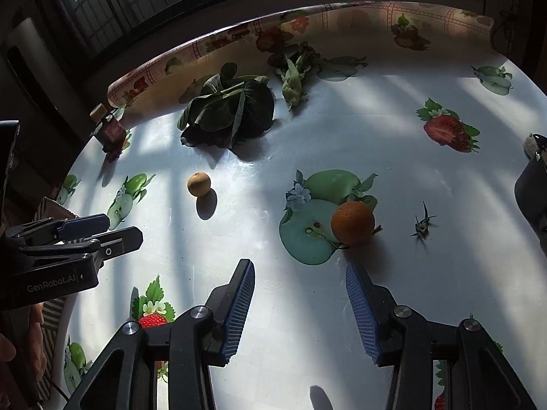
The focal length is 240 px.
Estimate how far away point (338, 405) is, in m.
0.117
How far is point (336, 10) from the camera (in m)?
0.331
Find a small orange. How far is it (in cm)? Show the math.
Location: (353, 219)
Endpoints: (345, 202), (359, 244)
Span in pixels = sqrt((359 - 345)^2 + (244 - 202)^2) = 44 px
Actual span ≈ 3.2 cm
Depth = focal length * actual span / span in pixels = 240 * 3.2 / 44 = 17.5 cm
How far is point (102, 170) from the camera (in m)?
0.339
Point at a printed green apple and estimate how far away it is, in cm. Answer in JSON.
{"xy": [308, 238], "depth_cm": 18.9}
